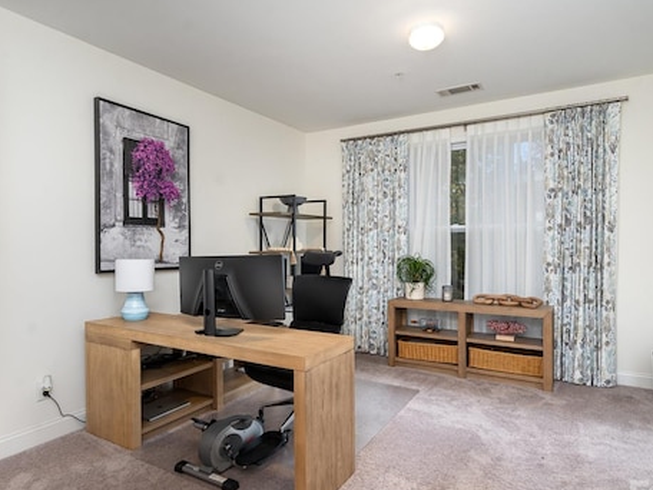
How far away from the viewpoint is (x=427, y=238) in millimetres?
4417

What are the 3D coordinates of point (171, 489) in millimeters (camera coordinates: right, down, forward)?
(-802, 1261, 2006)

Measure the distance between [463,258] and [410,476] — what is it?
2597 millimetres

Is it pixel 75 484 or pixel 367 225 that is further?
pixel 367 225

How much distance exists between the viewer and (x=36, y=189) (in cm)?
251

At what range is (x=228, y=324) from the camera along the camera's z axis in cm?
269

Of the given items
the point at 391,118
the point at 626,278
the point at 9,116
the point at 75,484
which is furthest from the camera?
the point at 391,118

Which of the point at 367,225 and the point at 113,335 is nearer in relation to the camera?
the point at 113,335

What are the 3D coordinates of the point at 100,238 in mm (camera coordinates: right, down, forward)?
(-1606, -42, 2822)

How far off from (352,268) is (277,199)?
3.91ft

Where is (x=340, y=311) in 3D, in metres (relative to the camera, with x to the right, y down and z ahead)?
(0.10, 0.51, 3.00)

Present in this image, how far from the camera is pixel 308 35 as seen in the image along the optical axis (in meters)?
2.74

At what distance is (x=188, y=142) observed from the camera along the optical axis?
351cm

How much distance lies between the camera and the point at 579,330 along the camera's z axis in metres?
3.60

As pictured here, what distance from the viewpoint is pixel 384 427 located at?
9.01ft

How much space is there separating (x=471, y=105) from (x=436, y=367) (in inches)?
106

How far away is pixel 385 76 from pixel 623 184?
2.30m

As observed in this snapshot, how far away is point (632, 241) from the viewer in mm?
3559

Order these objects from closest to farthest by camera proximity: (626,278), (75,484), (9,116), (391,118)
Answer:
(75,484), (9,116), (626,278), (391,118)

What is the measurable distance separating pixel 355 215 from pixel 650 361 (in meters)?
3.07

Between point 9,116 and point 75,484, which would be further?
point 9,116

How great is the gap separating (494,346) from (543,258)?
947mm

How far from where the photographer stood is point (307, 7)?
2.42 meters
